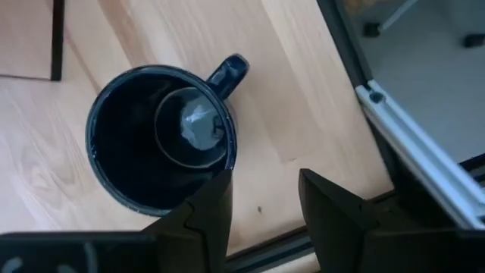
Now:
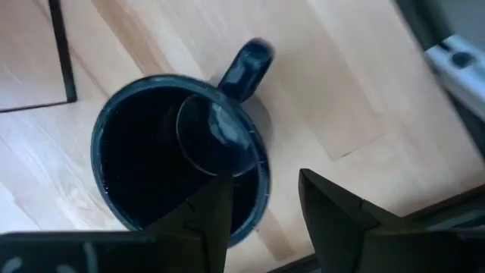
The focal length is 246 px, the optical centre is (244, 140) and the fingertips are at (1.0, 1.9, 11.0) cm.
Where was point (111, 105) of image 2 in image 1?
[116, 82]
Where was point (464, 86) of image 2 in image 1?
[378, 117]
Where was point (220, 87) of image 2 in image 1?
[207, 84]
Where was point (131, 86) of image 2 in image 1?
[135, 70]
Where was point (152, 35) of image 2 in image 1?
[147, 37]
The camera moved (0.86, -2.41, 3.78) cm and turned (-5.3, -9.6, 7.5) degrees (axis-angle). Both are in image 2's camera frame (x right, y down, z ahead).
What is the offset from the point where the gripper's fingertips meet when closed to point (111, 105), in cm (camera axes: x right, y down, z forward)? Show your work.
Same point in image 1: (116, 82)
Lens distortion: small
Corrected for the turn = (116, 82) rotated by (5.3, 9.6, -7.5) degrees = (155, 76)
Shift in x = 155 - 111 = 44 px
Pixels from centre = 155 - 244 = -89 px
Depth = (focal length · move right - pixels from centre · move ahead) / shift = (246 · 0.86 - (-89) · 3.78) / 44 = (211.56 - (-336.42)) / 44 = 547.98 / 44 = 12.5 cm
Right of the camera = (x - centre x) · depth / focal length = (111 - 244) · 12.5 / 246 = -6.8 cm
Down from the camera = (y - centre y) · depth / focal length = (105 - 140) · 12.5 / 246 = -1.8 cm
From the fingertips = (right, down, depth) - fingertips = (-6.8, -1.8, 12.5) - (1.0, 1.9, 11.0) = (-7.8, -3.7, 1.5) cm
Is that point where the fingertips would close? no
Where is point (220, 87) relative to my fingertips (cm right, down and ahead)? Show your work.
Same point in image 1: (207, 84)
Lens distortion: small
Corrected for the turn = (207, 84) rotated by (5.3, 9.6, -7.5) degrees = (239, 63)
Shift in y = 63 - 87 = -24 px
Pixels from centre = 63 - 140 = -77 px
Depth = (focal length · move down - pixels from centre · move ahead) / shift = (246 · (-2.41) - (-77) · 3.78) / (-24) = (-592.86 - (-291.06)) / (-24) = -301.8 / (-24) = 12.6 cm
Right of the camera = (x - centre x) · depth / focal length = (220 - 244) · 12.6 / 246 = -1.2 cm
Down from the camera = (y - centre y) · depth / focal length = (87 - 140) · 12.6 / 246 = -2.7 cm
From the fingertips = (right, down, depth) - fingertips = (-1.2, -2.7, 12.6) - (1.0, 1.9, 11.0) = (-2.2, -4.6, 1.6) cm
Is that point where the fingertips would close? no
